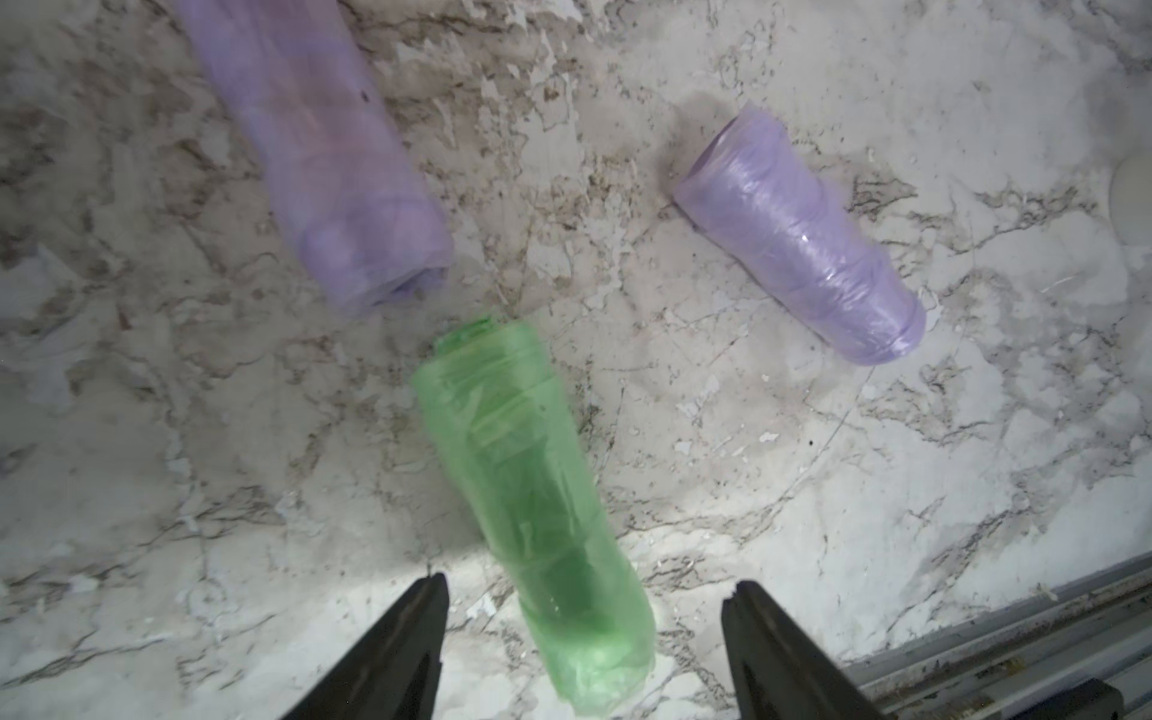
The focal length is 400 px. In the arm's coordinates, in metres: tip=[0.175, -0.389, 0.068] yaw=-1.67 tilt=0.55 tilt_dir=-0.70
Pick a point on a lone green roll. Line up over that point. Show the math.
Lone green roll: at (525, 500)
Spot straight below the gripper: (558, 555)
Offset right in the image ≈ -0.009 m
Offset up in the image ≈ 0.015 m
Image right, in the arm's axes = (cos(yaw), sin(yaw)) = (cos(-1.67), sin(-1.67)) = (-0.099, -0.995)
Image up, in the arm's axes = (-sin(yaw), cos(yaw)) = (0.995, -0.099)
Move = offset right × image right + offset up × image up = -0.009 × (-0.099, -0.995) + 0.015 × (0.995, -0.099) = (0.016, 0.007) m
Target = tip + move = (0.175, -0.389) + (0.016, 0.007) = (0.191, -0.382) m
Length of the move = √(0.016² + 0.007²) = 0.017 m
Lined up already (within 0.02 m)? 0.017 < 0.02, so yes
